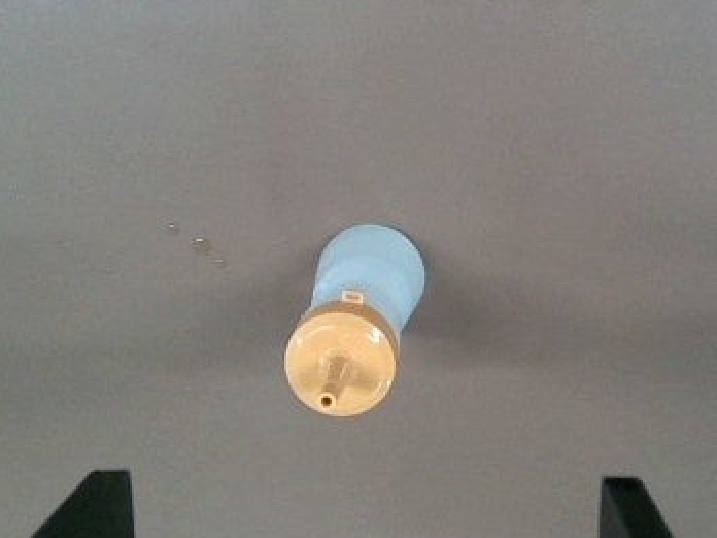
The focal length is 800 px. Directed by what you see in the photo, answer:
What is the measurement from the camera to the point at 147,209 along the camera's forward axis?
1.774 feet

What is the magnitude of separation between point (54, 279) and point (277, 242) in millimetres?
156

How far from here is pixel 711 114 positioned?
1.582 feet

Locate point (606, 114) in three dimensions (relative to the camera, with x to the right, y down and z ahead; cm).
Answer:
(15.8, -9.8, 49.0)

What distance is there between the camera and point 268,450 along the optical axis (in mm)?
578

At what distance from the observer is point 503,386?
0.546 m

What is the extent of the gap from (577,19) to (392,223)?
0.175 metres

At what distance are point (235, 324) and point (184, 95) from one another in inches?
6.16

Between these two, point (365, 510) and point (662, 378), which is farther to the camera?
point (365, 510)

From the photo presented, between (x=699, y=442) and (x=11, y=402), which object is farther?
(x=11, y=402)

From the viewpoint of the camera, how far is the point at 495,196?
512mm

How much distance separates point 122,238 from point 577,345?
1.029ft

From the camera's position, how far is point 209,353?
563 millimetres

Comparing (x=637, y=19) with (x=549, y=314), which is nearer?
(x=637, y=19)

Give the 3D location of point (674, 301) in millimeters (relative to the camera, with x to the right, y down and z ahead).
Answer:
(210, 22, 517)

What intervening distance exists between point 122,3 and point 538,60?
0.266 metres

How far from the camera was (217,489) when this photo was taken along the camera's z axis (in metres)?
0.591

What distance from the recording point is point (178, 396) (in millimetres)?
575

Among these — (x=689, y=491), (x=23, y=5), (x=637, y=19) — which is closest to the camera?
(x=637, y=19)

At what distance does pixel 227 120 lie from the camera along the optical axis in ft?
1.702

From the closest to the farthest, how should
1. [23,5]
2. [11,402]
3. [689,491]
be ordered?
[23,5] < [689,491] < [11,402]

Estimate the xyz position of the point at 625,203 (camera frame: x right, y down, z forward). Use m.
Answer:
(0.173, -0.043, 0.503)

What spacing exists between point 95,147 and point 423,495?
1.072 feet
